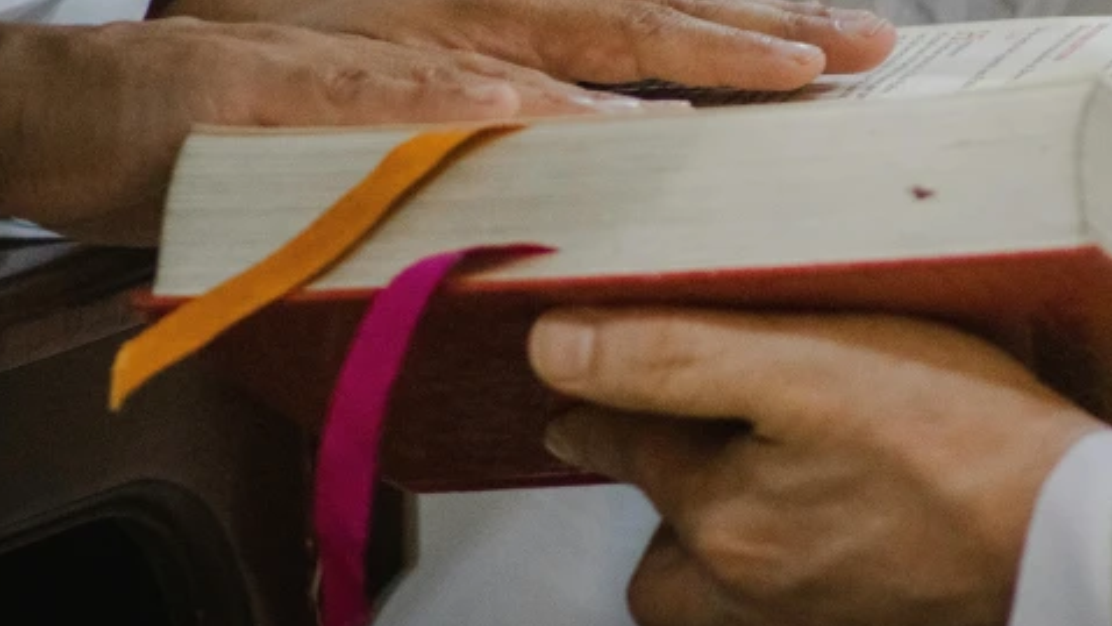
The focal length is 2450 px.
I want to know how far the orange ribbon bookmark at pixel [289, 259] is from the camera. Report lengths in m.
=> 0.560 m
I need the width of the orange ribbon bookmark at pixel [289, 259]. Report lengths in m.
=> 0.010 m
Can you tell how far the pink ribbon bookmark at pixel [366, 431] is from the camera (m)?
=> 0.565 m
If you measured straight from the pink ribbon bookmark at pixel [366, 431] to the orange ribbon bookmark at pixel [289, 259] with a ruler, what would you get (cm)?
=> 4.4 cm
